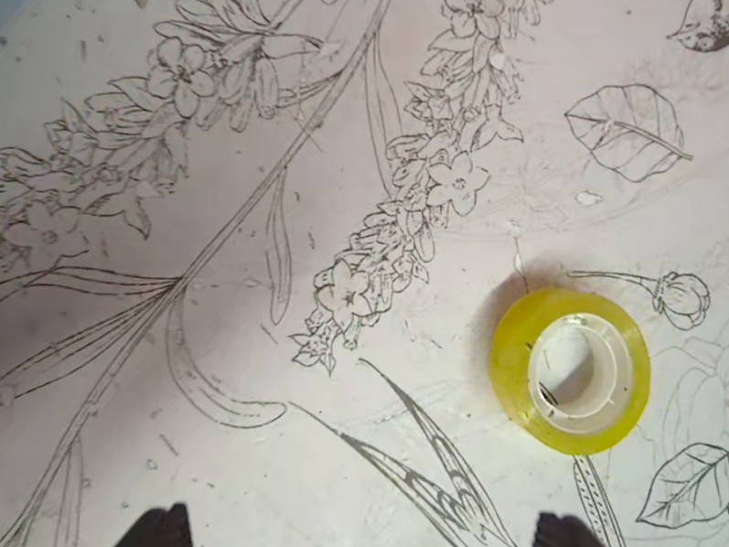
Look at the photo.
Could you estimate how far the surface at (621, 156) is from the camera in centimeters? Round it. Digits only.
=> 21
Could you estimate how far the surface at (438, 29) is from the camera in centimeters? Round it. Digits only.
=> 20
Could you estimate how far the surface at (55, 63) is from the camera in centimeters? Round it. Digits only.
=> 18
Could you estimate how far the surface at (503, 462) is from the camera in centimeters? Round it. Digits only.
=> 21
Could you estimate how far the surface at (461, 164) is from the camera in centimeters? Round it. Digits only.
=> 20
